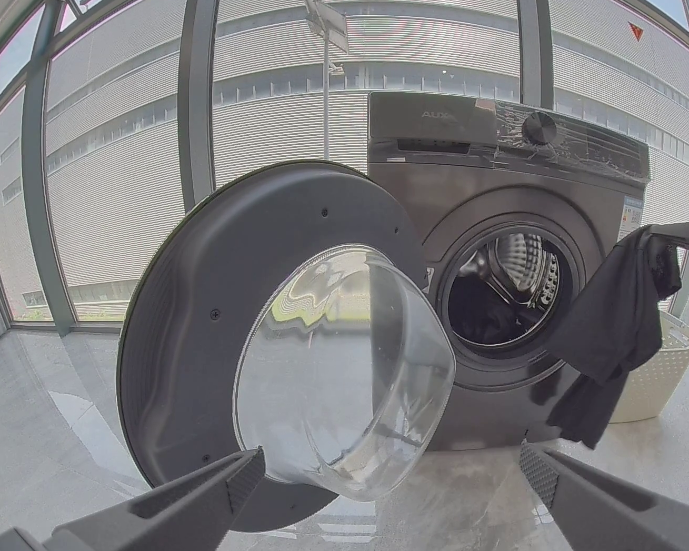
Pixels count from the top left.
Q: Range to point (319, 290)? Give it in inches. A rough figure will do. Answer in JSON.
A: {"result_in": 10}
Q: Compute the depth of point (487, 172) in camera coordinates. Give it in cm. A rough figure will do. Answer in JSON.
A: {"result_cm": 42}
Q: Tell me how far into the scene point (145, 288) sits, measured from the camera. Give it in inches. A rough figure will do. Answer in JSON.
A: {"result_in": 6}
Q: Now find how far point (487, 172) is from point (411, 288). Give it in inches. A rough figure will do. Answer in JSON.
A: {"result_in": 10}
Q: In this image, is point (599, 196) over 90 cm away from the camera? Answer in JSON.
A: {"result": false}
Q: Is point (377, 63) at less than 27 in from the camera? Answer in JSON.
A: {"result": false}
